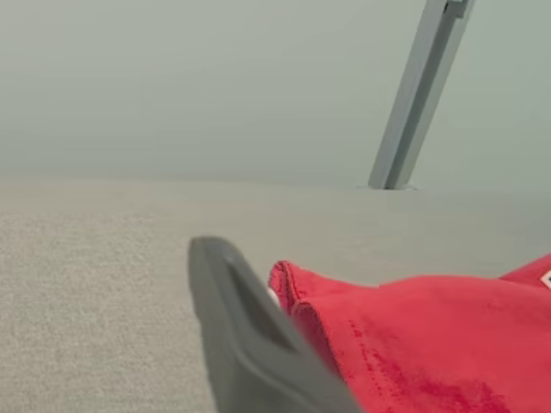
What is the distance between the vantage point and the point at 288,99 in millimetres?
892

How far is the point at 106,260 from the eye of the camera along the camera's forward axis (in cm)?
39.2

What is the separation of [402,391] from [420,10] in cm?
68.9

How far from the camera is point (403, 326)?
32.4cm

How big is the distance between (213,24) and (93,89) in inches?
6.12

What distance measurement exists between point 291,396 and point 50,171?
0.763m

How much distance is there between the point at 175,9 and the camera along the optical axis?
77.9 centimetres

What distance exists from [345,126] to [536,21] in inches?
10.50

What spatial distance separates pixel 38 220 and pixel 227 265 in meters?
0.352

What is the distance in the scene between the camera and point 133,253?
40.9cm

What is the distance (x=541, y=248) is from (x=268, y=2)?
41.6 centimetres

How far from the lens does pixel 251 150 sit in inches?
35.54

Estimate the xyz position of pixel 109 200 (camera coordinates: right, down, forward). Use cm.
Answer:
(-11.3, -0.4, 47.2)

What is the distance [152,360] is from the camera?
320mm

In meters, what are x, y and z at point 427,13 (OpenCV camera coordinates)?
(0.174, -0.233, 0.919)

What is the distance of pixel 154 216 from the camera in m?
0.464

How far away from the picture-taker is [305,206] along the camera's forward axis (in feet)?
1.775

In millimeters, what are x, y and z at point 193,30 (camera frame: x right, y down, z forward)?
(-93, -202, 801)
